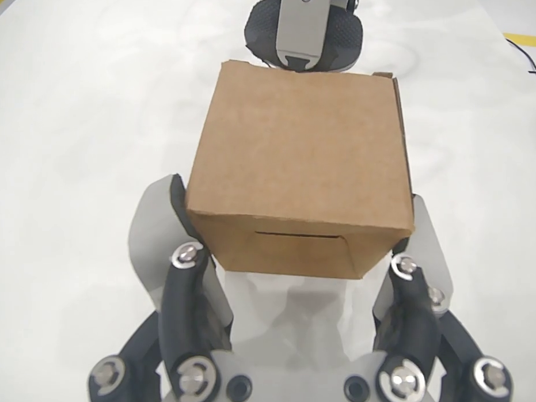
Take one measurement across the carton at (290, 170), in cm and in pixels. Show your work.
Actual size ≈ 7.8 cm
Opposite edges: (194, 161), (410, 183)
Apparent size = √((410 − 194)² + (183 − 161)²) = 217 px
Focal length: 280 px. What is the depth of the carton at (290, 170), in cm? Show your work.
Depth = focal length × actual size / apparent size = 280 × 7.8 / 217 = 10.1 cm
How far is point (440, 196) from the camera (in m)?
0.19
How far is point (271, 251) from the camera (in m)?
0.12
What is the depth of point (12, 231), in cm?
16.3
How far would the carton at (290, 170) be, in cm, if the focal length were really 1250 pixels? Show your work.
Depth = focal length × actual size / apparent size = 1250 × 7.8 / 217 = 44.9 cm
